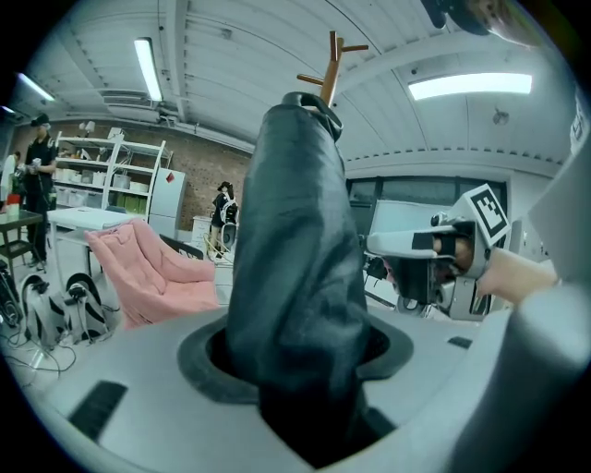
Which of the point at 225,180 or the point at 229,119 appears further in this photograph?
the point at 225,180

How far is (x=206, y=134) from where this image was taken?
2160mm

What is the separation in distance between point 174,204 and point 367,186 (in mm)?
4114

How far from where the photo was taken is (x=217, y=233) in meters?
2.354

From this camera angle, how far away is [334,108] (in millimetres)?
1586

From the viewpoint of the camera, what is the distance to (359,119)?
65.48 inches

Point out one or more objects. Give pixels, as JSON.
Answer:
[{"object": "umbrella", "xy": [295, 277]}]

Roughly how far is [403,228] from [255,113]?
3.528m

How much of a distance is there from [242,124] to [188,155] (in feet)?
4.307

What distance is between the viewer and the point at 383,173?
100.33 inches

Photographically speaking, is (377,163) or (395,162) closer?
(395,162)

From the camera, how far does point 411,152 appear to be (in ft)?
6.228

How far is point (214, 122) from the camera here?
7.312 ft

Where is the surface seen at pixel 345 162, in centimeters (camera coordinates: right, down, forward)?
(122.1, -182.3, 310.0)

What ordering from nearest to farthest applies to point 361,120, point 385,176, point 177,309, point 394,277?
point 394,277 → point 177,309 → point 361,120 → point 385,176

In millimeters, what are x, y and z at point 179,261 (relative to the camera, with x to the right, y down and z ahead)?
(-859, 194, 838)

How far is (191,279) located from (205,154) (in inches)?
114.37

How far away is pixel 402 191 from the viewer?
7.972 feet
